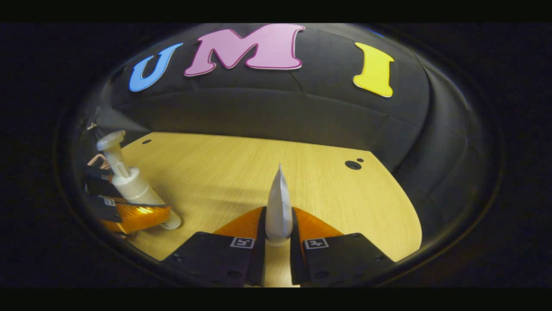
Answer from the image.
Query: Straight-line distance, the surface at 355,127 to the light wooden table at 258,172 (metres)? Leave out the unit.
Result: 0.392
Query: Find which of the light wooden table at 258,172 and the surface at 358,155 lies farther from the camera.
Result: surface at 358,155
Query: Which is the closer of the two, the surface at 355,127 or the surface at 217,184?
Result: surface at 217,184
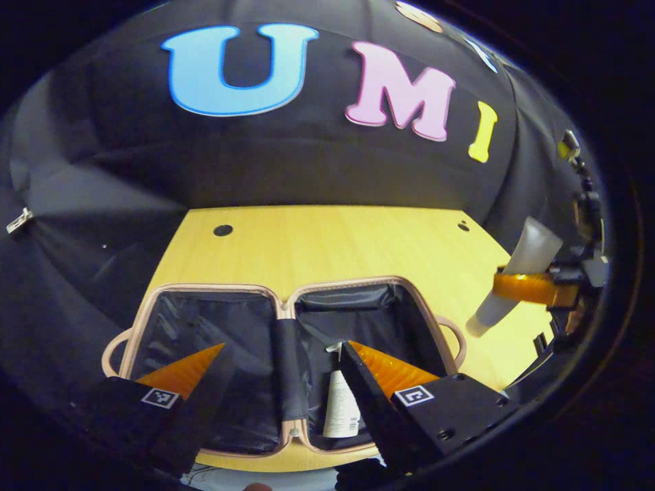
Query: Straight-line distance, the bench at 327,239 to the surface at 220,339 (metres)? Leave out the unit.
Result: 0.357
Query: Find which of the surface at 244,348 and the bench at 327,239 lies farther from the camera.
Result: bench at 327,239
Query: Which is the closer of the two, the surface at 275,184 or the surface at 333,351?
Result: surface at 333,351
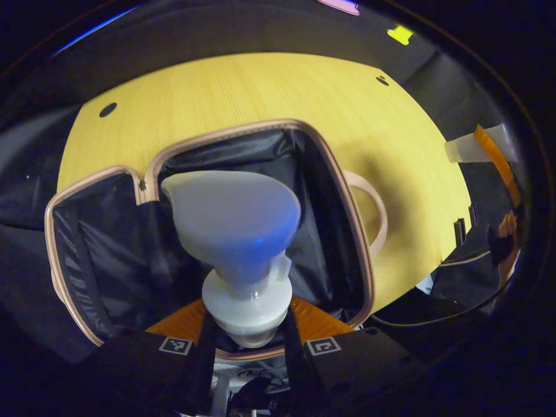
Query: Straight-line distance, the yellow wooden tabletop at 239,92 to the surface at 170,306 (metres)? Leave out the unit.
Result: 0.389
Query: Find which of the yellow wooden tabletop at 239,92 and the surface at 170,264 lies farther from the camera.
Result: yellow wooden tabletop at 239,92
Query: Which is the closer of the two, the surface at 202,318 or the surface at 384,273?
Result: surface at 202,318
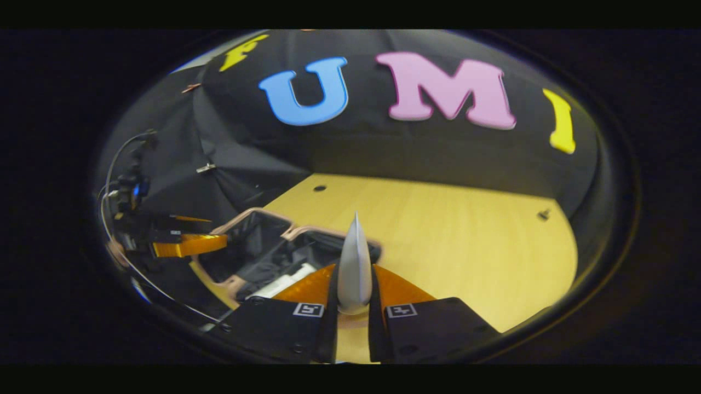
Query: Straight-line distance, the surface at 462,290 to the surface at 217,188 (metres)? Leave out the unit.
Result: 1.044
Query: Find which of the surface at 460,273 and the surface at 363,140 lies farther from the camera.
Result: surface at 363,140
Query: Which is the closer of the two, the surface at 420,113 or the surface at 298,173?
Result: surface at 420,113
